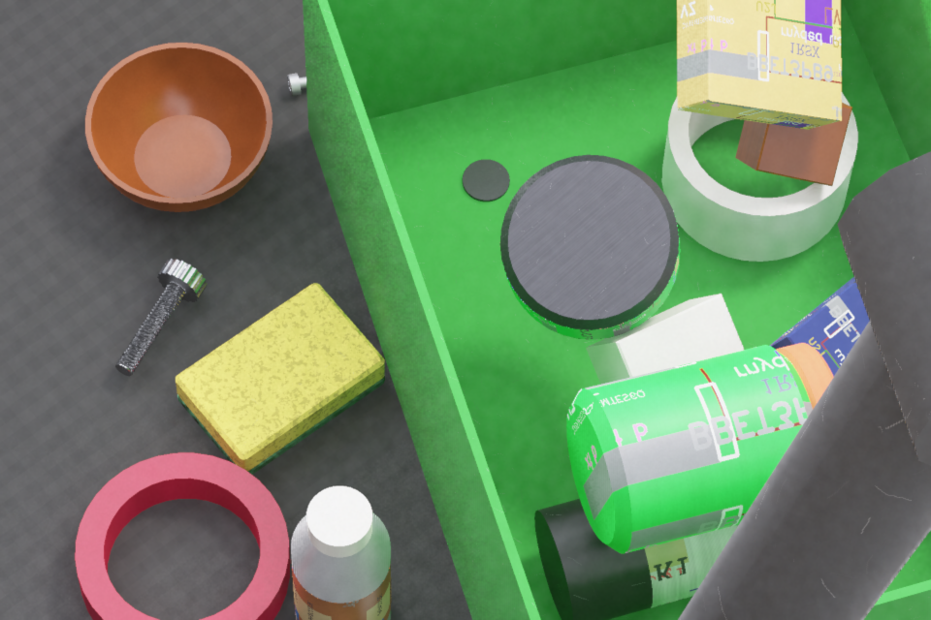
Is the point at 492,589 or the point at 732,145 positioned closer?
the point at 492,589

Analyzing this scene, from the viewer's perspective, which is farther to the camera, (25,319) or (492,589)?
(25,319)

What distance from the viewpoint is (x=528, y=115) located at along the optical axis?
178.9 centimetres

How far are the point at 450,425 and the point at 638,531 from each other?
0.099 metres

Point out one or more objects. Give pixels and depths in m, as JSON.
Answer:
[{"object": "bowl", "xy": [178, 126], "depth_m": 1.781}, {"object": "bottle", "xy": [341, 560], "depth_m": 1.564}]

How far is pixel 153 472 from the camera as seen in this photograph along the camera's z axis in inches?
65.60

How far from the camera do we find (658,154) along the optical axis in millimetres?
1779

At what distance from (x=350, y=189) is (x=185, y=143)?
0.131 metres

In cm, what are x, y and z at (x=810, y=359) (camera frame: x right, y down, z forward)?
(15.9, 2.3, 156.9)

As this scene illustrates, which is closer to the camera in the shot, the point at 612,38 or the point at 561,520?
the point at 561,520

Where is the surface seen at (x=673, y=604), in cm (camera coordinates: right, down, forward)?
(10.1, 14.4, 166.1)

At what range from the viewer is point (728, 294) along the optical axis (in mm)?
1741

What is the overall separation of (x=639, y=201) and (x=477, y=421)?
0.161 m

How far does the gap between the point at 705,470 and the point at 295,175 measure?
33.7 cm

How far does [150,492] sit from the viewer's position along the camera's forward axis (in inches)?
65.75

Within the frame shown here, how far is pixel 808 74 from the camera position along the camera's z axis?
166.0 centimetres

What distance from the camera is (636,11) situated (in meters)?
1.773

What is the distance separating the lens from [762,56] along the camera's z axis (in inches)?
64.79
